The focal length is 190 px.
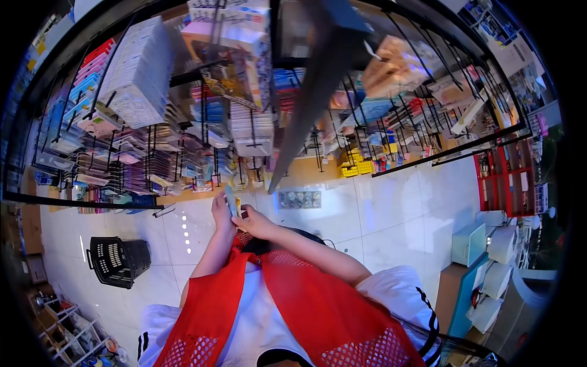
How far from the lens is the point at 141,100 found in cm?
20.4

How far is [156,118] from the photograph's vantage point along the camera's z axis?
257mm

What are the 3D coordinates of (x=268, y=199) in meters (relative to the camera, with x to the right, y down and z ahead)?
(-0.098, 0.112, 1.312)

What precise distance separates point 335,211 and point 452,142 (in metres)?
1.309

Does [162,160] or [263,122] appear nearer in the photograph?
[263,122]

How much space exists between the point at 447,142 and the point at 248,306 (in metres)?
1.072

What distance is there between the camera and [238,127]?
406 mm

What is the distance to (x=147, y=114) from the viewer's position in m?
0.238

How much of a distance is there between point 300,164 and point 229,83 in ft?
3.404

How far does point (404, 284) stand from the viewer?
0.708 ft

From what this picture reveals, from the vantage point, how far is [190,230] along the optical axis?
2919 millimetres

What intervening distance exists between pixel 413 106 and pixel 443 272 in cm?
206.3

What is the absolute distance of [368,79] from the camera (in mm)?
342

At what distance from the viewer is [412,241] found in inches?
56.20

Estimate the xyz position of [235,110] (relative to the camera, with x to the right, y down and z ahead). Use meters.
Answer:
(-0.109, -0.169, 0.403)

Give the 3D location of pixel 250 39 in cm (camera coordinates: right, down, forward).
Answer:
(-4.2, -18.9, 19.3)

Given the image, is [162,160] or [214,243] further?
[162,160]

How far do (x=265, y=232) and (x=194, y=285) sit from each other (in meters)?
0.192

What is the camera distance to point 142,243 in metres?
0.983

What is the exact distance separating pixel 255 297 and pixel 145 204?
1.121 m
